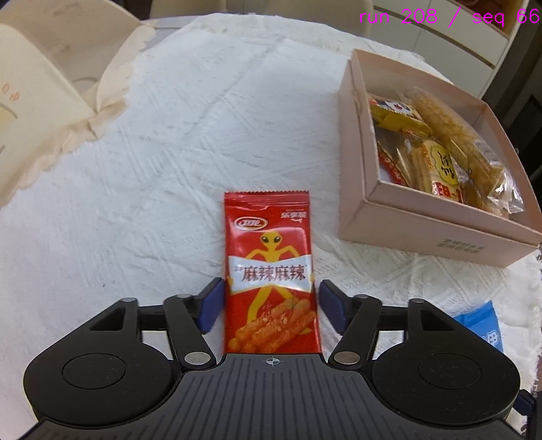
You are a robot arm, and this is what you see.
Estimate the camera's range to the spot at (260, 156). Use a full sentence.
The distance between the lens and the spot at (260, 156) is 20.5 cm.

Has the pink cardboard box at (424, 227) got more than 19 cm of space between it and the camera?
no

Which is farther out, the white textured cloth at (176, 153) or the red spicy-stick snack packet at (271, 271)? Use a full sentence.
In this photo, of the white textured cloth at (176, 153) and the red spicy-stick snack packet at (271, 271), the more distant one is the white textured cloth.

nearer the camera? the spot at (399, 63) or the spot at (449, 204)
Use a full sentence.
Between the spot at (449, 204) and the spot at (399, 63), the nearer to the camera turns out to be the spot at (449, 204).

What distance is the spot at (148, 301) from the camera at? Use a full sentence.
From the look of it, the spot at (148, 301) is 14.7 cm from the camera.

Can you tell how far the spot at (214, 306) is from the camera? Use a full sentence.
The depth of the spot at (214, 306) is 11.5 cm.

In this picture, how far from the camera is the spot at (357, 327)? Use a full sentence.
The spot at (357, 327) appears at a camera distance of 7.4 cm.

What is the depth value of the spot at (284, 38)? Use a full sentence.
From the viewpoint of this photo, the spot at (284, 38) is 33.0 cm away.

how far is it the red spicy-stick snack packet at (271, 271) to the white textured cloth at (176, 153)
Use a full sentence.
A string stretched from the red spicy-stick snack packet at (271, 271) to the white textured cloth at (176, 153) would measure 13.8 cm.

